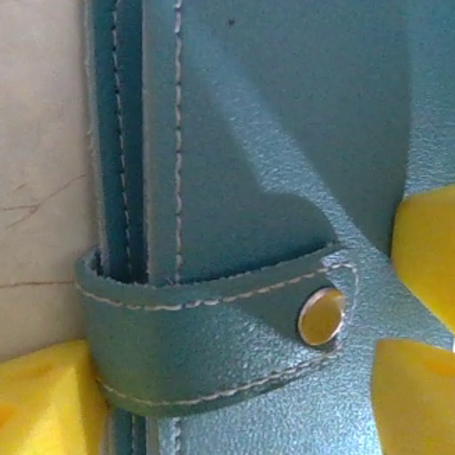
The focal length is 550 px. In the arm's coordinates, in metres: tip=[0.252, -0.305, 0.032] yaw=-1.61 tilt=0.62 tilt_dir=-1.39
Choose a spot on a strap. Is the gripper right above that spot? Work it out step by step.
Strap: pixel (216, 319)
Spot straight below the gripper: (238, 368)
Error right in the image ≈ -0.009 m
Error up in the image ≈ 0.017 m
Image right, in the arm's axes = (cos(yaw), sin(yaw)) = (cos(-1.61), sin(-1.61)) = (-0.039, -0.999)
Image up, in the arm's axes = (-sin(yaw), cos(yaw)) = (0.999, -0.039)
Move = error right × image right + error up × image up = -0.009 × (-0.039, -0.999) + 0.017 × (0.999, -0.039) = (0.017, 0.008) m
Goal = tip + move = (0.252, -0.305) + (0.017, 0.008) = (0.269, -0.297) m
Distance to move = √(0.017² + 0.008²) = 0.019 m
Lined up (within 0.02 m)? 0.019 < 0.02, so yes
